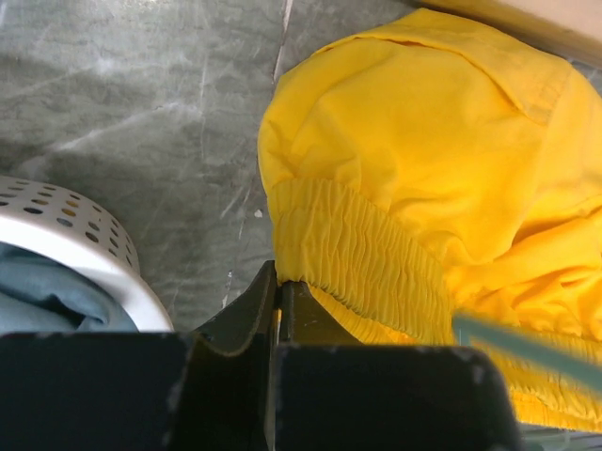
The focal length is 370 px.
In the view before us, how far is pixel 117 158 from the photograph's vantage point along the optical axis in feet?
0.641

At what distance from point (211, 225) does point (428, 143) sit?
133 millimetres

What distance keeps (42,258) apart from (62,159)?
0.086 meters

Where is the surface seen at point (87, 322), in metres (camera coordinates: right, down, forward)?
(-0.069, 0.031, 0.119)

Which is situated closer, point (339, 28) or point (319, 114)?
point (319, 114)

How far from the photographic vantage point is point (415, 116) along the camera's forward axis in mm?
176

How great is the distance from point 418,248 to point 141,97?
0.160 meters

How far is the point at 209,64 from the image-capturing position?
7.31 inches

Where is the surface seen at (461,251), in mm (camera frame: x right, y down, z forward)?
(90, 13, 204)

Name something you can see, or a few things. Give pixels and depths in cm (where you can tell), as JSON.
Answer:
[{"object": "shorts", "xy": [423, 141], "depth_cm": 17.9}, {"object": "hanger", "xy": [527, 343]}, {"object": "worktop", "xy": [142, 94], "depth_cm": 18.4}, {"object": "basket", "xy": [95, 236]}]

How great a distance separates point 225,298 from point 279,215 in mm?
125

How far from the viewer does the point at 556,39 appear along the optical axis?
19.7 cm

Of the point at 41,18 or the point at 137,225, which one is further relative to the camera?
the point at 137,225

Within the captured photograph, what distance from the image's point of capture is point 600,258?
0.231 m

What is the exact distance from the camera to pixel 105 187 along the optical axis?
201 millimetres

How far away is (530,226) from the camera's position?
0.732 feet

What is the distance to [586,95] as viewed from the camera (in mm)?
192
